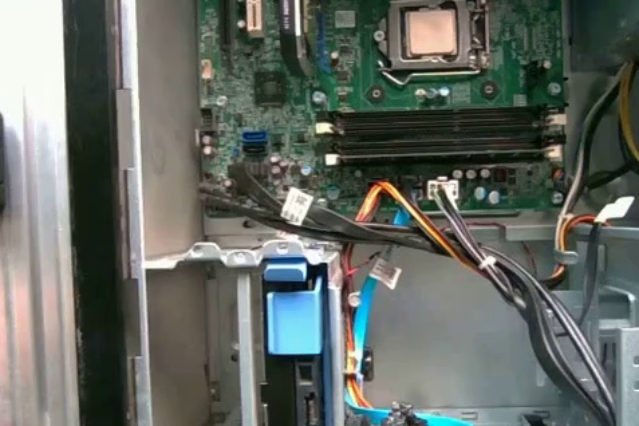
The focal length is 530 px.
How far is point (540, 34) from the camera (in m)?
0.350
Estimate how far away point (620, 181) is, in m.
0.360
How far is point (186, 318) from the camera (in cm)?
33.1
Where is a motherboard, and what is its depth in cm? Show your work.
Pixel: (381, 40)
Edges: (200, 58), (563, 58)
Span in the image = 563 - 200 = 363 px
Real span ~ 24.4 cm
Distance = focal length * real span / span in the image = 530 * 24.4 / 363 = 35.6 cm
